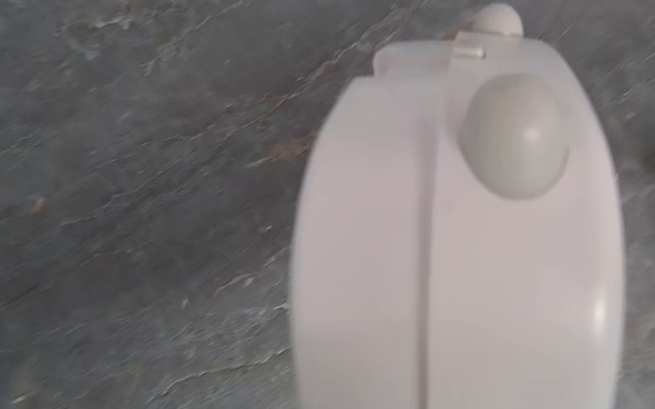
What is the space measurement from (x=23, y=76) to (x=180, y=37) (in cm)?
8.4

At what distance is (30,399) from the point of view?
0.267 metres

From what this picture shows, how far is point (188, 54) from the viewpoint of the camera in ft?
0.954

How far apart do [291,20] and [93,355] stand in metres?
0.206

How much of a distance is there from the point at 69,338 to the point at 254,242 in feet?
0.315

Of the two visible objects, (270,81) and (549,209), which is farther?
(270,81)

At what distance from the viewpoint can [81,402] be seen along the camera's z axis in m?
0.264

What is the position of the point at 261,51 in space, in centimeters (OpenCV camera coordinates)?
(-3.8, -9.2, 28.8)

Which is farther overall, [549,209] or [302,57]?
[302,57]

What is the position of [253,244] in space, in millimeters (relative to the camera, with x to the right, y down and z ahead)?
(-38, 20, 268)

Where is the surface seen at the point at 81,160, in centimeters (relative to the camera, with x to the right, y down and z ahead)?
(-13.0, -2.5, 28.5)

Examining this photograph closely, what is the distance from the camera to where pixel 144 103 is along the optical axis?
288 millimetres

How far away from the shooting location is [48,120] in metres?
0.291

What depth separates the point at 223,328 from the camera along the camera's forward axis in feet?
0.861

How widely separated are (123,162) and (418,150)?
0.254 meters

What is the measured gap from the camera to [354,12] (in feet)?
0.942

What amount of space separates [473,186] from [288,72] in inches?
9.65

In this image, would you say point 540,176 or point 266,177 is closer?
point 540,176

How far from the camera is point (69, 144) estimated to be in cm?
28.7

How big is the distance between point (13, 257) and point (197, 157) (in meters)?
0.098

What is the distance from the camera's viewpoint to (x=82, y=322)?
27.0 centimetres
